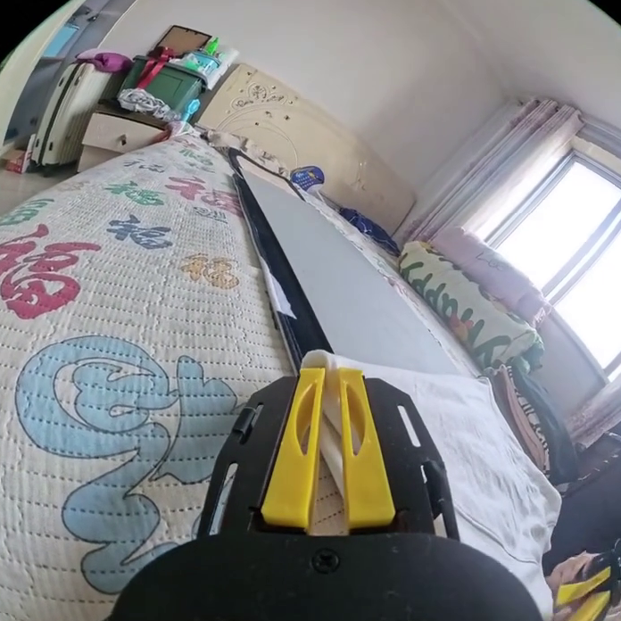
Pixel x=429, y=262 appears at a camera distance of 1.574 meters.
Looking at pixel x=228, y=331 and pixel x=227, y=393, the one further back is pixel x=228, y=331.
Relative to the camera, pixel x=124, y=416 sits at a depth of 0.126 meters.
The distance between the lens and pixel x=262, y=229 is 0.520 meters.
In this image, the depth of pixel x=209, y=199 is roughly 0.565 meters.
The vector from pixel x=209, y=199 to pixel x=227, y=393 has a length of 0.538 meters.
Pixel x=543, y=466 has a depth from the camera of 0.456 meters.
